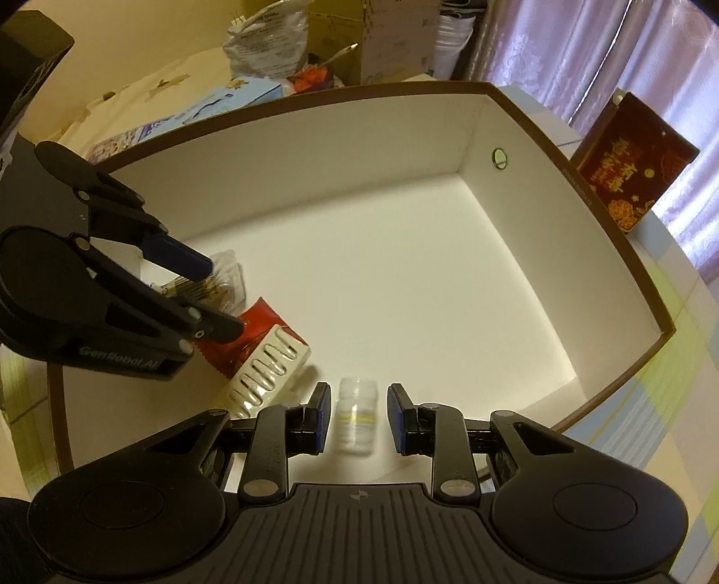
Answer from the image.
Operator: Is the spot at pixel [227, 369] nearer the camera than the spot at pixel [639, 232] is? True or false?
Robot: true
Operator: Depth reading at the spot at pixel [578, 285], in inches?
Robot: 8.4 inches
Operator: Which is nearer to the camera, would you say: the spot at pixel [626, 400] or the spot at pixel [147, 108]?
Robot: the spot at pixel [626, 400]
Operator: Would the spot at pixel [234, 142] be more than 19 inches from the camera in this shot? True or false?
Robot: false
Operator: Along the viewing direction, how far away is the spot at pixel [344, 285], in inches?
Robot: 10.3 inches
